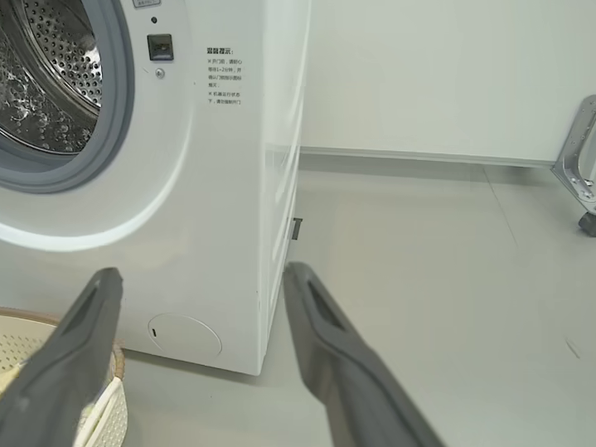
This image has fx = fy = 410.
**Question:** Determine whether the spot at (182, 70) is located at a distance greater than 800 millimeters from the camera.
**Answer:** No.

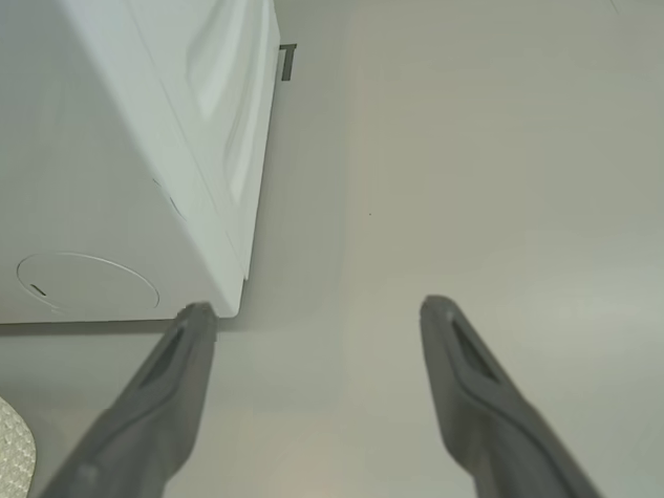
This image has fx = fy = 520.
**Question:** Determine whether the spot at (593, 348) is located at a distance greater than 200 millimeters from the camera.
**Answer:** Yes.

